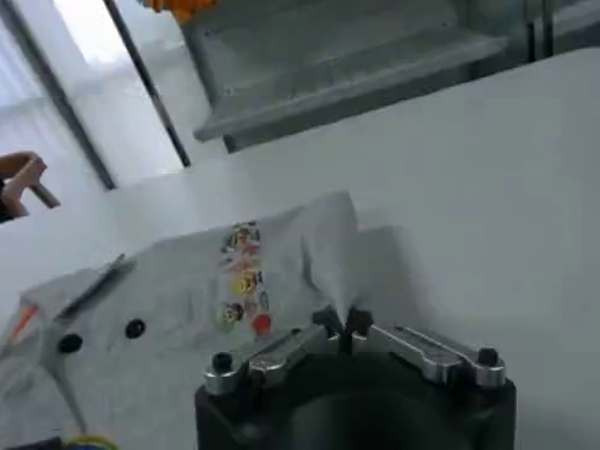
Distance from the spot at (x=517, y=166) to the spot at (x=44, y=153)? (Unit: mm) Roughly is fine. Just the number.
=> 2149
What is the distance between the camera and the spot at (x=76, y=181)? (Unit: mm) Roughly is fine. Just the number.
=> 2032
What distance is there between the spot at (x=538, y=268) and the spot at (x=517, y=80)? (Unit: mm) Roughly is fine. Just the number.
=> 415
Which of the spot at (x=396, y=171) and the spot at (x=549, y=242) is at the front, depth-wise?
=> spot at (x=549, y=242)
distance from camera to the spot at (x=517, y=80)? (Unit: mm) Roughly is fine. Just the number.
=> 547
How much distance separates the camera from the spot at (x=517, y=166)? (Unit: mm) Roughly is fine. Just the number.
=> 349
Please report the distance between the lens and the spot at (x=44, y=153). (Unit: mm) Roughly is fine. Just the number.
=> 1974
